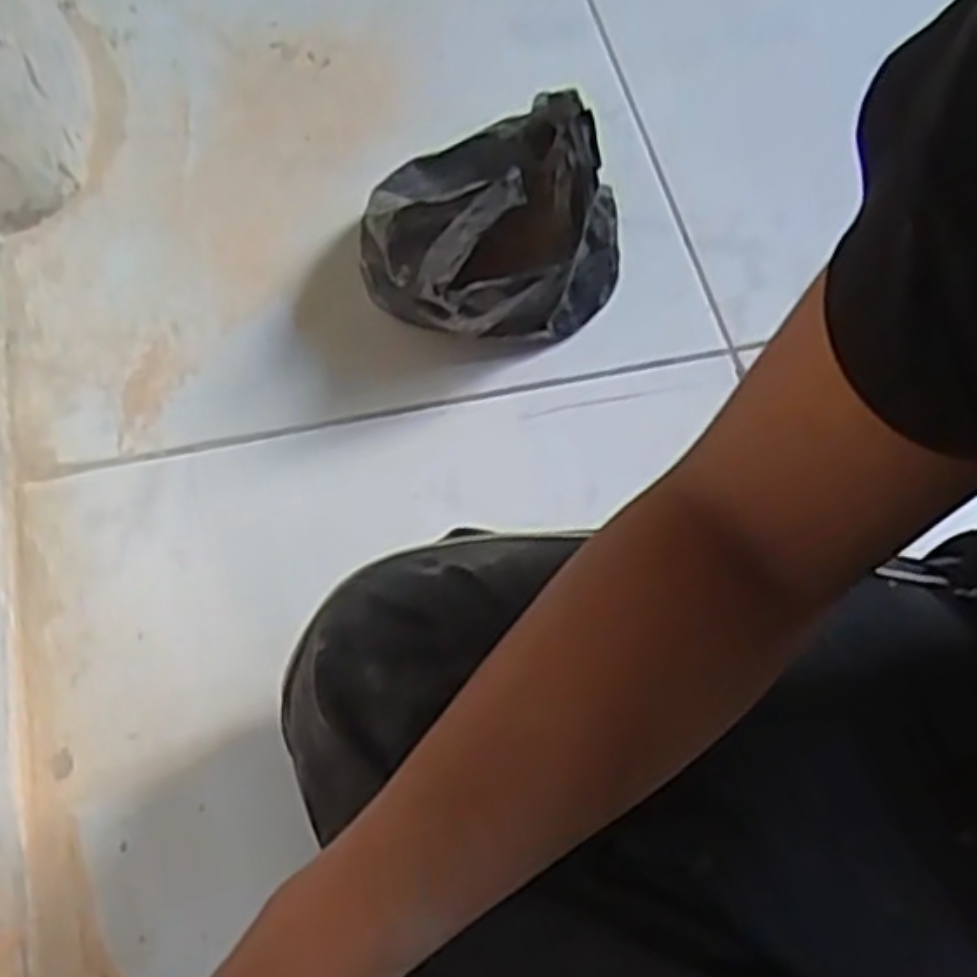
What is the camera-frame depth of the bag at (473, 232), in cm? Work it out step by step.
Opposite edges: (361, 219), (618, 219)
Real span parallel to the image plane ≈ 16.9 cm
Span in the image = 618 - 361 = 257 px
Focal length ≈ 1060 px
Depth = focal length * real span / span in the image = 1060 * 16.9 / 257 = 69.7 cm
